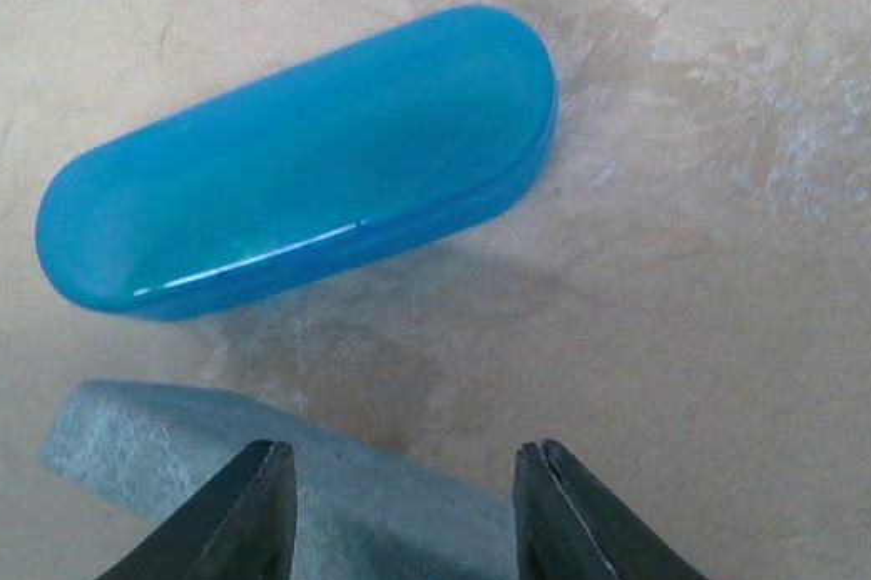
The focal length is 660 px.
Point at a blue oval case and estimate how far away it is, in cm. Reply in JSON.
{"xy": [395, 141], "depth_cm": 17.3}
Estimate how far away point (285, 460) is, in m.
0.090
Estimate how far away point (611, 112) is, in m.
0.199
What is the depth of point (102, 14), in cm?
26.7
